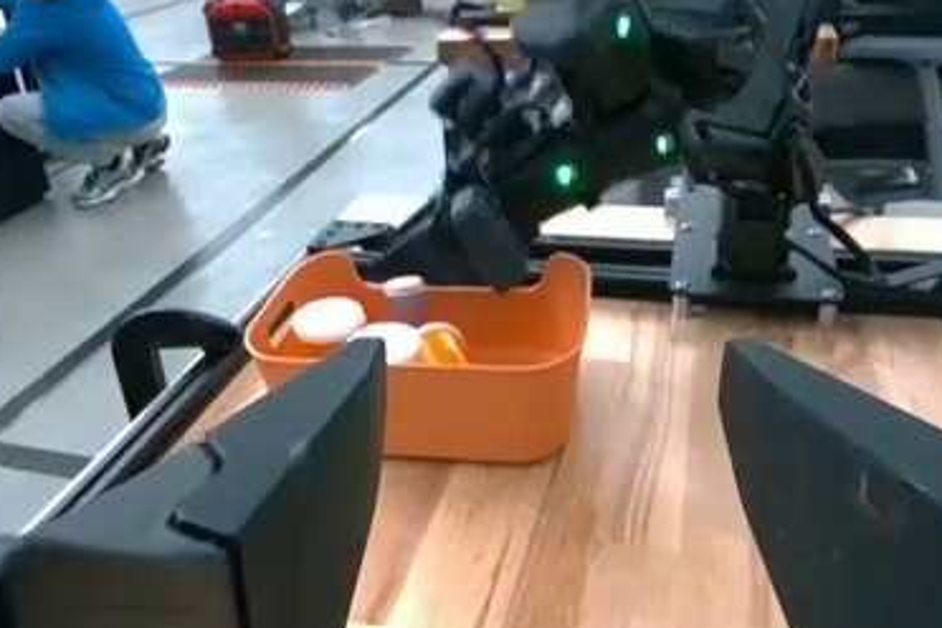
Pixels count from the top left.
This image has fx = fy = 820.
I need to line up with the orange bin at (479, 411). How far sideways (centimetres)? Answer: 1.9 centimetres left
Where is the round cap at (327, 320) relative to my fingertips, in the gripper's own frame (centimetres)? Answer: 11.6 centimetres left, 16.9 centimetres down, 36.9 centimetres forward
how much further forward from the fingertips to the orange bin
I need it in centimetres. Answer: 30.0 centimetres
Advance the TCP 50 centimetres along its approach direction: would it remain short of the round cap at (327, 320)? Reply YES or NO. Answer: NO
